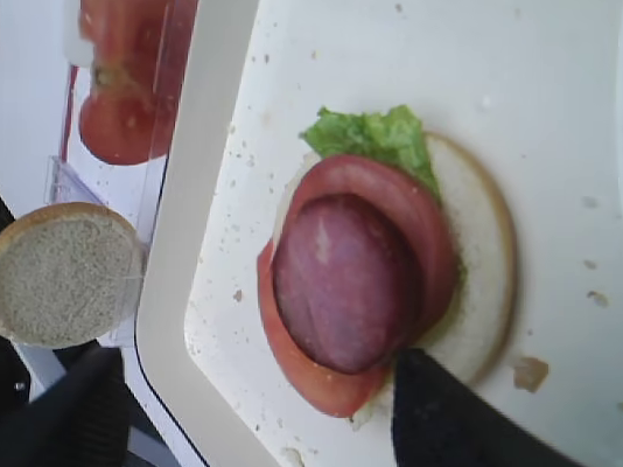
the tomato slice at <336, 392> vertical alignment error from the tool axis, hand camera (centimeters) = 5 down
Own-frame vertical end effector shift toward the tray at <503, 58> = up
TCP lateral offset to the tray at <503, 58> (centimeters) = 7 right
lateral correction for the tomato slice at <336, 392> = right
